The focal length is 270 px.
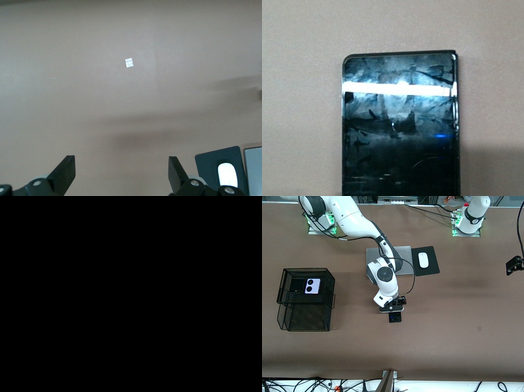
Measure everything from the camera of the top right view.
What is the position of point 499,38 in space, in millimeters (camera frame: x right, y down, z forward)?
(68, -38, 165)

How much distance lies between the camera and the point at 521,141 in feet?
0.515

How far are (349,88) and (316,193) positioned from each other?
0.075 m

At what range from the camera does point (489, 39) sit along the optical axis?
166 mm

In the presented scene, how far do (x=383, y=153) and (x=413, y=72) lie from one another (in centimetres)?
5.2

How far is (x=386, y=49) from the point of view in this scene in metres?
0.179

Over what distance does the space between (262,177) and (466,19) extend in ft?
0.576

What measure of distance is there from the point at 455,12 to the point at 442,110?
6.6 cm

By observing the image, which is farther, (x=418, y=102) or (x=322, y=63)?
(x=322, y=63)

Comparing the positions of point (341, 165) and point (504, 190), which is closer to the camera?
point (504, 190)

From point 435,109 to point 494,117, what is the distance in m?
0.039

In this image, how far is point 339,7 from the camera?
0.618 feet

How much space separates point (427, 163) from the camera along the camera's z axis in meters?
0.156

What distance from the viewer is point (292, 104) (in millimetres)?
189

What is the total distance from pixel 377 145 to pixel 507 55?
0.099m

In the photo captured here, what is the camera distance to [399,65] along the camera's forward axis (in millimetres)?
165

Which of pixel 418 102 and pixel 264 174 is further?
pixel 264 174

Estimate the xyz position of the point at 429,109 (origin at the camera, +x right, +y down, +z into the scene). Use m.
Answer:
(0.023, 0.007, 0.159)

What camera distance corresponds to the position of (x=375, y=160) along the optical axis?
163mm

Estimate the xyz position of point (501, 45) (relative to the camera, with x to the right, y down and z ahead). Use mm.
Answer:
(69, -34, 164)

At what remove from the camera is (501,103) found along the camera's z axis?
0.529 ft
